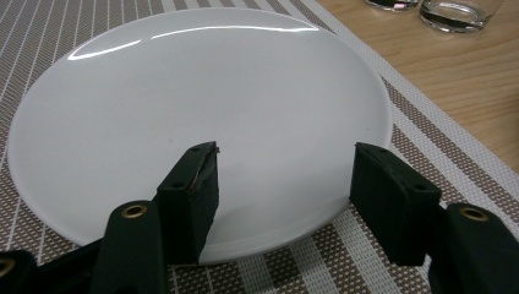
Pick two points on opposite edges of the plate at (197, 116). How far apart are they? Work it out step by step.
True size: about 18.4 cm
Edges: (9, 135), (391, 135)
Apparent size = 391 - 9 = 382 px
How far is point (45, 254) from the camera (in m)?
0.107
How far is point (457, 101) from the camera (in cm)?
17.6
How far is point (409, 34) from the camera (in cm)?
23.2
